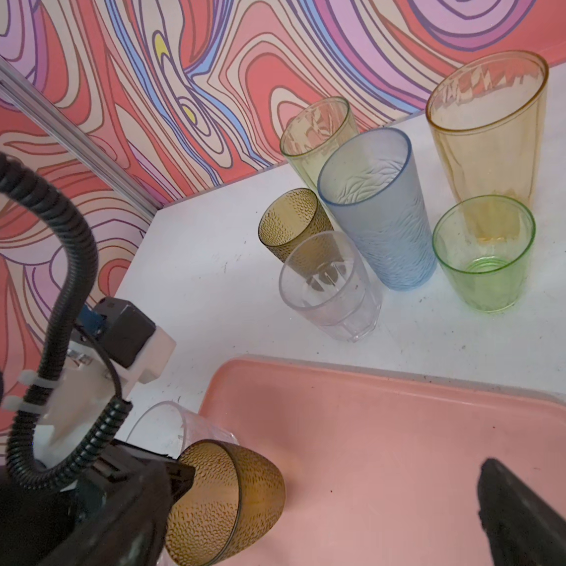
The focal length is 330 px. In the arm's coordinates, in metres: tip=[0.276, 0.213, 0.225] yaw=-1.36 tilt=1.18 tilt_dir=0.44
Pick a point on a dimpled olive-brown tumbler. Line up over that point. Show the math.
Dimpled olive-brown tumbler: pixel (229, 509)
Spot straight below the gripper: (453, 527)
Offset right in the picture ≈ -0.145 m
Offset up in the picture ≈ 0.013 m
Picture right, in the arm's axes = (cos(yaw), sin(yaw)) = (cos(-1.36), sin(-1.36)) = (0.209, -0.978)
Picture up, in the arm's axes = (-sin(yaw), cos(yaw)) = (0.978, 0.209)
Move = offset right · picture right + offset up · picture up = -0.145 · (0.209, -0.978) + 0.013 · (0.978, 0.209) = (-0.018, 0.145) m
New position = tip + move = (0.276, 0.213) + (-0.018, 0.145) = (0.258, 0.358) m
Distance to move = √((-0.018)² + 0.145²) = 0.146 m
Already lined up (within 0.02 m)? 0.146 ≥ 0.02, so no
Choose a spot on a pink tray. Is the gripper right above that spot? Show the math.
Pink tray: pixel (378, 447)
Spot straight below the gripper: (453, 527)
Offset right in the picture ≈ -0.049 m
Offset up in the picture ≈ 0.057 m
Picture right, in the arm's axes = (cos(yaw), sin(yaw)) = (cos(-1.36), sin(-1.36)) = (0.209, -0.978)
Picture up, in the arm's axes = (-sin(yaw), cos(yaw)) = (0.978, 0.209)
Move = offset right · picture right + offset up · picture up = -0.049 · (0.209, -0.978) + 0.057 · (0.978, 0.209) = (0.046, 0.060) m
New position = tip + move = (0.276, 0.213) + (0.046, 0.060) = (0.322, 0.273) m
Distance to move = √(0.046² + 0.060²) = 0.076 m
Lined up (within 0.02 m)? 0.076 ≥ 0.02, so no
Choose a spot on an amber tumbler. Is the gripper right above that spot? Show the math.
Amber tumbler: pixel (477, 136)
Spot straight below the gripper: (453, 527)
Offset right in the picture ≈ 0.093 m
Offset up in the picture ≈ 0.206 m
Picture right, in the arm's axes = (cos(yaw), sin(yaw)) = (cos(-1.36), sin(-1.36)) = (0.209, -0.978)
Picture up, in the arm's axes = (-sin(yaw), cos(yaw)) = (0.978, 0.209)
Move = offset right · picture right + offset up · picture up = 0.093 · (0.209, -0.978) + 0.206 · (0.978, 0.209) = (0.221, -0.048) m
New position = tip + move = (0.276, 0.213) + (0.221, -0.048) = (0.497, 0.165) m
Distance to move = √(0.221² + (-0.048)²) = 0.226 m
Lined up (within 0.02 m)? 0.226 ≥ 0.02, so no
